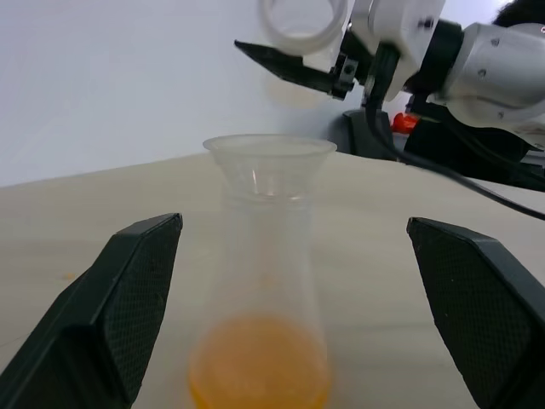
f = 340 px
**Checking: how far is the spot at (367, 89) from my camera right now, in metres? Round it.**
0.20 metres

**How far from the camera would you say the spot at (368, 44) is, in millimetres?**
202 millimetres

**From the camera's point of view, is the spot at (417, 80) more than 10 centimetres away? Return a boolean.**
true

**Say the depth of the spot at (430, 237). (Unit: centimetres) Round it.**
9 centimetres

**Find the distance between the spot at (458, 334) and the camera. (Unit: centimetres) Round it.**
7 centimetres

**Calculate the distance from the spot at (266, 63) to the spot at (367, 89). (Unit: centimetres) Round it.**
8 centimetres

